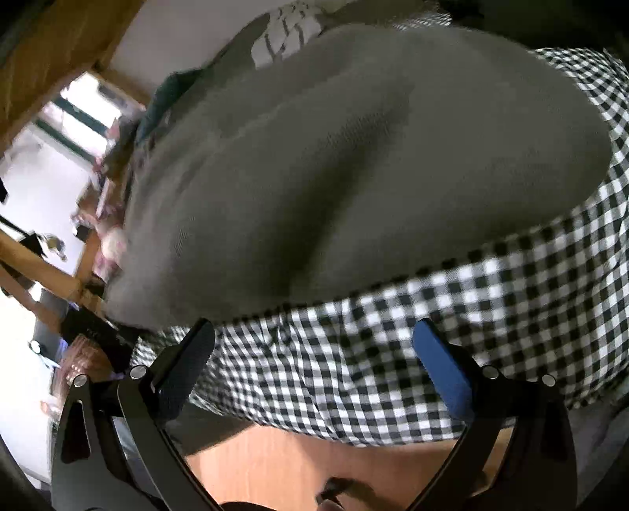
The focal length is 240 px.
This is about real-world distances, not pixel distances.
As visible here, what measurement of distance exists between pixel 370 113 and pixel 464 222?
0.248 feet

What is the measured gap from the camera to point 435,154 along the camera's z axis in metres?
0.102

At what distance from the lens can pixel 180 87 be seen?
731 millimetres

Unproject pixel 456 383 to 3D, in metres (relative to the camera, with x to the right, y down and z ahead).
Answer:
(0.050, 0.045, 0.068)

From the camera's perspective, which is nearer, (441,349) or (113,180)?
(441,349)

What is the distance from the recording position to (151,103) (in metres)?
0.740

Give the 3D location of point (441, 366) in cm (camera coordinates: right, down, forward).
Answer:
(5.0, 4.4, 8.1)

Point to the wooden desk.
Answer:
[274, 463]

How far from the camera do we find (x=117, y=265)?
63.1cm

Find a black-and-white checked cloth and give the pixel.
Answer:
(451, 334)

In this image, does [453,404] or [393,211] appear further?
[393,211]

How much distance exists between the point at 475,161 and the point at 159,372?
15.8cm

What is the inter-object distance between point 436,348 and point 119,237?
92.3 centimetres

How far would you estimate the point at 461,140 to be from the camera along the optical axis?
0.310ft

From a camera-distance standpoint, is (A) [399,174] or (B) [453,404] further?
(A) [399,174]

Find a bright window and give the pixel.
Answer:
(79, 114)

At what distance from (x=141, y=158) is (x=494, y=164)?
0.880m

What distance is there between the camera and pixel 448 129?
0.098m

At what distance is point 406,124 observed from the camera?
10.9 centimetres

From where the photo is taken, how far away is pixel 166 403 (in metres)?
0.060
